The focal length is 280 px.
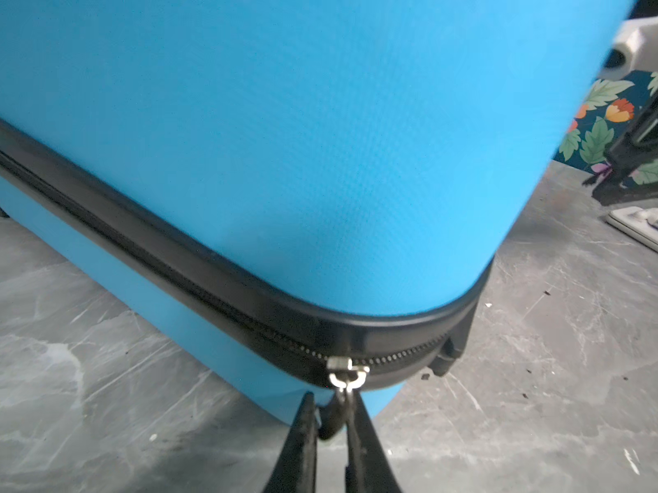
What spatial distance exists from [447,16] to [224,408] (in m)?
0.189

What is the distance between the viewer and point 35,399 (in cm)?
16.0

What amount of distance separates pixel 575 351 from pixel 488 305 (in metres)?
0.067

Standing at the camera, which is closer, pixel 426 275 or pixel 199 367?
pixel 426 275

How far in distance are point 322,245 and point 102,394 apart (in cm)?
18.2

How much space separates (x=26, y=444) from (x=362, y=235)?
206 millimetres

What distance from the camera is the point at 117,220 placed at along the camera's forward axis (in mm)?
94

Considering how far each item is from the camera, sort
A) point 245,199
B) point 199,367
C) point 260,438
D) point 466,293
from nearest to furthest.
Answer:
point 245,199 < point 466,293 < point 260,438 < point 199,367

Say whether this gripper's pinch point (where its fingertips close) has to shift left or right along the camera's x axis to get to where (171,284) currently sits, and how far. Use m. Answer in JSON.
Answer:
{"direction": "left", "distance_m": 0.060}

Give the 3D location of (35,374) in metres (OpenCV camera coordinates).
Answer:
(-0.176, 0.072, 0.170)

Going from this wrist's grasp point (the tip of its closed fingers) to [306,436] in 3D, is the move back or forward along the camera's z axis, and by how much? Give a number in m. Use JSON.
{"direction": "back", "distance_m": 0.021}

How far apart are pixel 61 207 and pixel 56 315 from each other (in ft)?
0.401

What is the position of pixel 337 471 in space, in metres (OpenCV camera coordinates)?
(0.005, 0.111, 0.145)

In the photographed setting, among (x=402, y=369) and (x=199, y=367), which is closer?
(x=402, y=369)

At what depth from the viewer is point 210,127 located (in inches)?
2.56

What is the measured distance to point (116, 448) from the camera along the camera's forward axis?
0.146 metres

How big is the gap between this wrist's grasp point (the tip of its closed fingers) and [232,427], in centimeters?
9.5

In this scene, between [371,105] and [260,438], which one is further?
[260,438]

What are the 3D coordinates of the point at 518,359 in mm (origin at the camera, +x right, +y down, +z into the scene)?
(143, 79, 203)

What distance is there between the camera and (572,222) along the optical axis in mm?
361

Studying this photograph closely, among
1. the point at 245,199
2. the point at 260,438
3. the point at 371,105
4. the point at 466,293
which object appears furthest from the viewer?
the point at 260,438

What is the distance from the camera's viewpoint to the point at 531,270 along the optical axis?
0.280 metres

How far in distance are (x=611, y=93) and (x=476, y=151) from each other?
64.7cm

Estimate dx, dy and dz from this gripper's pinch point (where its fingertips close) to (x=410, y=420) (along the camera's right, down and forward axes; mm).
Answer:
(48, 48, 72)

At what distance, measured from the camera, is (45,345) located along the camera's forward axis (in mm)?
183

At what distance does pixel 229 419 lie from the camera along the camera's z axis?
159mm

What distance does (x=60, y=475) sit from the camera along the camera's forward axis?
0.136 meters
